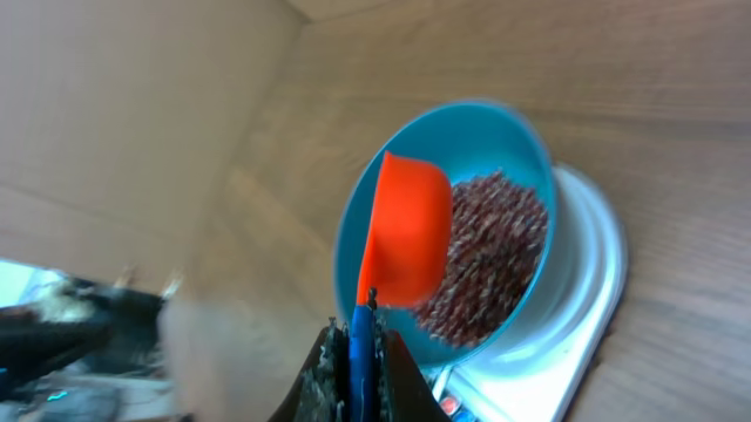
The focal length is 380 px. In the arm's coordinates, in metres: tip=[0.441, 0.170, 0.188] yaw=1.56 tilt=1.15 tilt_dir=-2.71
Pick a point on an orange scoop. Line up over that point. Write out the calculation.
Orange scoop: at (403, 267)
Spot straight below the gripper: (609, 398)
Gap right in the picture ≈ -0.013 m
Gap up in the picture ≈ 0.034 m
Picture right, in the arm's axes = (cos(yaw), sin(yaw)) = (cos(1.56), sin(1.56)) = (0.011, 1.000)
Picture up, in the arm's axes = (-sin(yaw), cos(yaw)) = (-1.000, 0.011)
Move = gap right · picture right + gap up · picture up = -0.013 · (0.011, 1.000) + 0.034 · (-1.000, 0.011) = (-0.034, -0.013) m
Goal = tip + move = (0.441, 0.170) + (-0.034, -0.013) = (0.407, 0.157) m
Length of the move = √((-0.034)² + (-0.013)²) = 0.036 m
Lined up before moving (within 0.02 m)? 0.036 ≥ 0.02, so no
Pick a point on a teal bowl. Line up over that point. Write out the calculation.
Teal bowl: at (473, 136)
Spot straight below the gripper: (609, 398)
Gap right in the picture ≈ -0.019 m
Gap up in the picture ≈ 0.157 m
Picture right, in the arm's axes = (cos(yaw), sin(yaw)) = (cos(1.56), sin(1.56)) = (0.011, 1.000)
Picture up, in the arm's axes = (-sin(yaw), cos(yaw)) = (-1.000, 0.011)
Move = gap right · picture right + gap up · picture up = -0.019 · (0.011, 1.000) + 0.157 · (-1.000, 0.011) = (-0.157, -0.017) m
Goal = tip + move = (0.441, 0.170) + (-0.157, -0.017) = (0.284, 0.153) m
Length of the move = √((-0.157)² + (-0.017)²) = 0.158 m
Lined up before moving (within 0.02 m)? 0.158 ≥ 0.02, so no
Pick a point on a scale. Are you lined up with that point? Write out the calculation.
Scale: at (514, 382)
Spot straight below the gripper: (609, 398)
Gap right in the picture ≈ -0.046 m
Gap up in the picture ≈ 0.010 m
Picture right, in the arm's axes = (cos(yaw), sin(yaw)) = (cos(1.56), sin(1.56)) = (0.011, 1.000)
Picture up, in the arm's axes = (-sin(yaw), cos(yaw)) = (-1.000, 0.011)
Move = gap right · picture right + gap up · picture up = -0.046 · (0.011, 1.000) + 0.010 · (-1.000, 0.011) = (-0.011, -0.046) m
Goal = tip + move = (0.441, 0.170) + (-0.011, -0.046) = (0.430, 0.124) m
Length of the move = √((-0.011)² + (-0.046)²) = 0.047 m
Lined up (within 0.02 m)? 0.047 ≥ 0.02, so no
